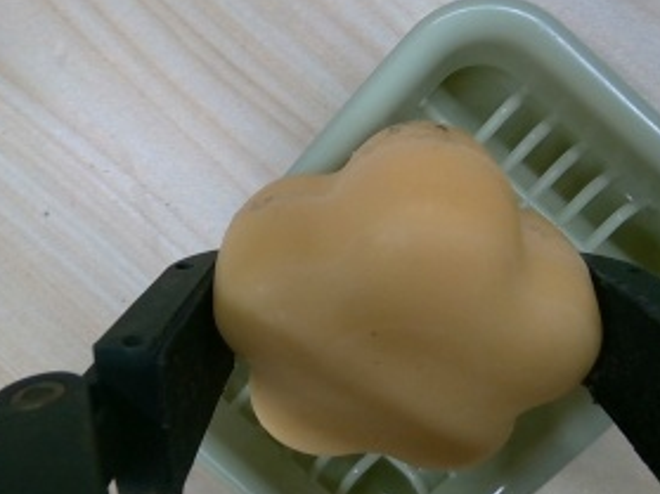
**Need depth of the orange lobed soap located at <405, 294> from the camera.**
That's 0.07 m.

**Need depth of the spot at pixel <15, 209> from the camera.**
That's 0.16 m.

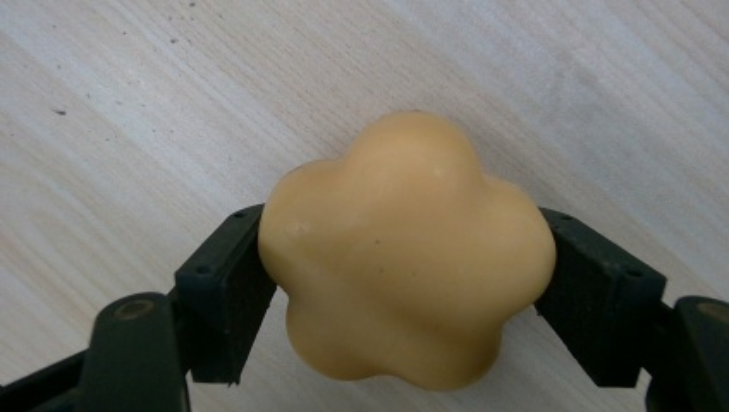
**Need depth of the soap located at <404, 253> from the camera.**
That's 0.07 m.

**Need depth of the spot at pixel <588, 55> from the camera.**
That's 0.10 m.

